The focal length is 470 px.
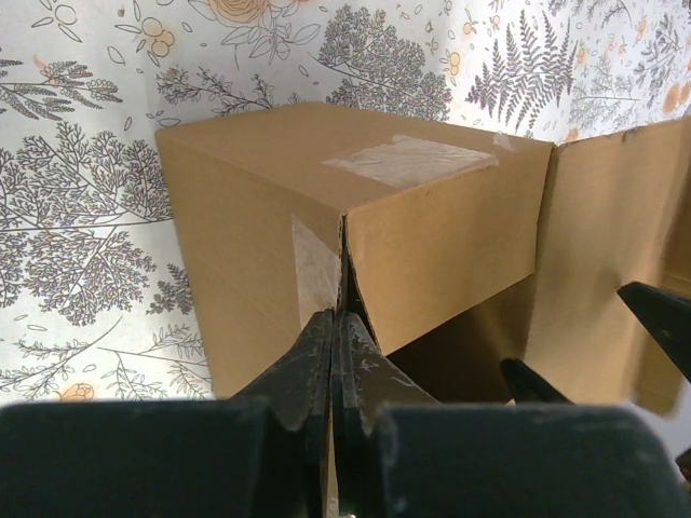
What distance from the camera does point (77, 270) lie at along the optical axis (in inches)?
9.62

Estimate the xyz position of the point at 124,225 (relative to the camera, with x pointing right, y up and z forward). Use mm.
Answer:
(-120, 18, 251)

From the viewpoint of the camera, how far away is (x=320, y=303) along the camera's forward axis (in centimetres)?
15.0

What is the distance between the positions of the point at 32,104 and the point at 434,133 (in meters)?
0.182

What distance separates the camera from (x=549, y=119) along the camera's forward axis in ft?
1.497

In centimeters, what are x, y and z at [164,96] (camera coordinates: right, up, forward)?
(-9.4, 8.4, 24.1)

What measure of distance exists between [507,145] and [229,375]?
19.4 centimetres

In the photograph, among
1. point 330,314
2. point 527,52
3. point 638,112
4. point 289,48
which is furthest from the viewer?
point 638,112

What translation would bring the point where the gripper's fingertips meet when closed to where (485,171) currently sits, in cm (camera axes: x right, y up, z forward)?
(5.0, 5.0, 1.0)

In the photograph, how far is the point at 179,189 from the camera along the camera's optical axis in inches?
9.34

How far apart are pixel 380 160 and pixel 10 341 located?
213mm

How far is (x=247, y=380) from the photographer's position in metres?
0.241

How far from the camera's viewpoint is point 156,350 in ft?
0.945

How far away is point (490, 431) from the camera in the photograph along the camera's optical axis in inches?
1.26

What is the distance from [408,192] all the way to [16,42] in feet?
0.610

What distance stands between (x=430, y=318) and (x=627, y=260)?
141 mm

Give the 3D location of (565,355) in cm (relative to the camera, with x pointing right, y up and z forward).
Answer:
(11.9, -5.2, 24.9)

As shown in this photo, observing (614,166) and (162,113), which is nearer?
(614,166)

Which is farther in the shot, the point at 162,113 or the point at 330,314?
the point at 162,113

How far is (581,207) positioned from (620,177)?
1.06 inches

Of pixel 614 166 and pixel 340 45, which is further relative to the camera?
pixel 340 45

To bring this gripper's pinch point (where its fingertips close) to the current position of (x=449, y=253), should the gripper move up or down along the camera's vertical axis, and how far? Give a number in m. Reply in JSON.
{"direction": "up", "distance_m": 0.022}

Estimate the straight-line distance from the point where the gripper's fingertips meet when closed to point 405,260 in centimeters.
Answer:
2.9

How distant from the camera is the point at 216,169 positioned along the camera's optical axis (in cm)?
18.8

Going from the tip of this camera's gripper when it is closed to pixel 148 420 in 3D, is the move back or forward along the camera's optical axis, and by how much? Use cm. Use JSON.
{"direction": "back", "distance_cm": 11.7}

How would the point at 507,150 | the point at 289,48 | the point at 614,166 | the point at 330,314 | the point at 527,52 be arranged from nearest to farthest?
the point at 330,314 → the point at 507,150 → the point at 614,166 → the point at 289,48 → the point at 527,52

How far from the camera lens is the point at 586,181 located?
0.200 metres
